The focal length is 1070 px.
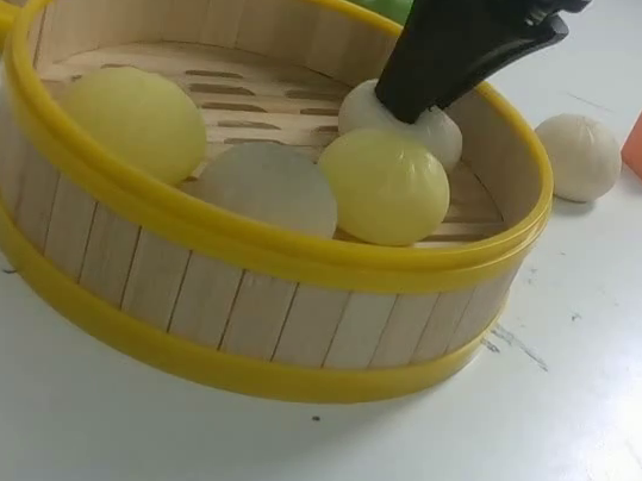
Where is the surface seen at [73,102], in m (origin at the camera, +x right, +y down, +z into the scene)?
(-0.089, -0.049, 0.393)

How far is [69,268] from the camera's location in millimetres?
374

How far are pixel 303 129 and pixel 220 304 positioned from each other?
148 millimetres

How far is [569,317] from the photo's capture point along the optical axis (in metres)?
0.480

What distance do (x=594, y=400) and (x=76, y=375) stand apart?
0.207 metres

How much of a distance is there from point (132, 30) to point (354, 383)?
0.683 ft

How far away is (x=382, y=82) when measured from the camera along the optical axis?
462mm

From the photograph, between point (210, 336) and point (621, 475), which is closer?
point (210, 336)

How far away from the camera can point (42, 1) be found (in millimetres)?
427

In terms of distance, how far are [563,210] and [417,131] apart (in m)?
0.136

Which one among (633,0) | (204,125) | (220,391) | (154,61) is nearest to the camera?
(220,391)

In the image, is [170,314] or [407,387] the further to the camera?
[407,387]

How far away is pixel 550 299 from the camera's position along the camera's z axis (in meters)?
0.486

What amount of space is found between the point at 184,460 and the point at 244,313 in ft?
0.171

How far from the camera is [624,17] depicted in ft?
2.913

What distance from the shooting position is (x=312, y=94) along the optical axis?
0.519 meters

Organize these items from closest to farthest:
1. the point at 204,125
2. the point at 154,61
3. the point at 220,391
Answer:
the point at 220,391 < the point at 204,125 < the point at 154,61

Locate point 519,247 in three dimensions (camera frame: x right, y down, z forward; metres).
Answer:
(0.074, 0.002, 0.399)

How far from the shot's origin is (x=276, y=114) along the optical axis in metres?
0.488

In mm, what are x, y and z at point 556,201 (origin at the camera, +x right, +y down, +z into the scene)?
(126, -21, 571)

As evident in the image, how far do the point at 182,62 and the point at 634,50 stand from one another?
0.444 metres

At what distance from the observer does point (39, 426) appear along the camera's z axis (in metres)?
0.337
